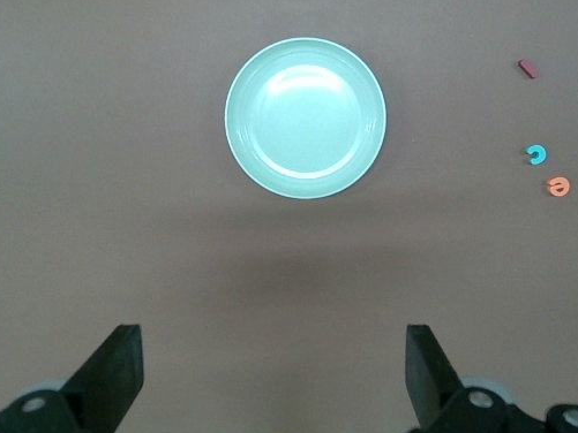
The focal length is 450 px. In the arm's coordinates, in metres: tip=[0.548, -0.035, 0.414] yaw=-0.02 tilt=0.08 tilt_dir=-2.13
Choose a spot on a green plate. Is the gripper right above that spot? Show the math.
Green plate: pixel (306, 119)
Where the gripper would land: (309, 163)
Offset right in the image ≈ -0.003 m
Offset up in the image ≈ 0.056 m
Image right, in the arm's axes = (cos(yaw), sin(yaw)) = (cos(-0.02), sin(-0.02)) = (1.000, -0.020)
Image up, in the arm's axes = (-sin(yaw), cos(yaw)) = (0.020, 1.000)
Move = offset right × image right + offset up × image up = -0.003 × (1.000, -0.020) + 0.056 × (0.020, 1.000) = (-0.002, 0.056) m
Target = tip + move = (0.548, -0.035) + (-0.002, 0.056) = (0.546, 0.021) m
Distance to move = √((-0.002)² + 0.056²) = 0.056 m
Lined up (within 0.02 m)? 0.056 ≥ 0.02, so no
